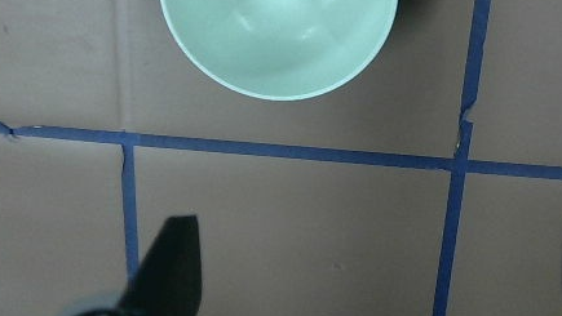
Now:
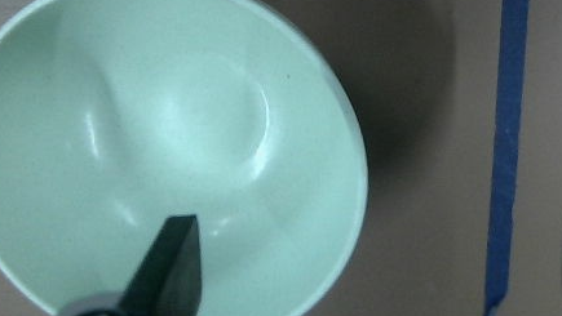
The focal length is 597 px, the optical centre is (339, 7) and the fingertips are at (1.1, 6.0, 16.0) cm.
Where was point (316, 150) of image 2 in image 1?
out of view
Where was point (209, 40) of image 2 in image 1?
out of view
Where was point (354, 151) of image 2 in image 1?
out of view
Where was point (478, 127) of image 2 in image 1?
out of view
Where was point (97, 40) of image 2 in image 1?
out of view
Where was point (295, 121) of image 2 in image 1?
out of view
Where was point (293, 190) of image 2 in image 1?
[346, 18]
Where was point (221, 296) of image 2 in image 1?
[300, 75]
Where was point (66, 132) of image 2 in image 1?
out of view
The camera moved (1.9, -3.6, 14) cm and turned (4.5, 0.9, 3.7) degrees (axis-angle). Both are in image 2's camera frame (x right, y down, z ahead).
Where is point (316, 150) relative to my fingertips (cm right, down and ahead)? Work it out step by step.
In image 1: out of view, so can't triangulate
Depth by eye ≈ 22.4 cm
Right of the camera = (x − centre x) × depth / focal length = (316 − 339) × 22.4 / 597 = -0.9 cm
Down from the camera = (y − centre y) × depth / focal length = (150 − 7) × 22.4 / 597 = 5.4 cm
From the fingertips = (right, down, depth) − fingertips = (-0.9, 5.4, 22.4) − (1.1, 6.0, 16.0) = (-2.0, -0.6, 6.4) cm
Between the fingers? no
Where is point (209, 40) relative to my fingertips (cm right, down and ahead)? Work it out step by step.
In image 1: out of view, so can't triangulate
Depth by eye ≈ 23.2 cm
Right of the camera = (x − centre x) × depth / focal length = (209 − 339) × 23.2 / 597 = -5.1 cm
Down from the camera = (y − centre y) × depth / focal length = (40 − 7) × 23.2 / 597 = 1.3 cm
From the fingertips = (right, down, depth) − fingertips = (-5.1, 1.3, 23.2) − (1.1, 6.0, 16.0) = (-6.2, -4.7, 7.2) cm
Between the fingers? no
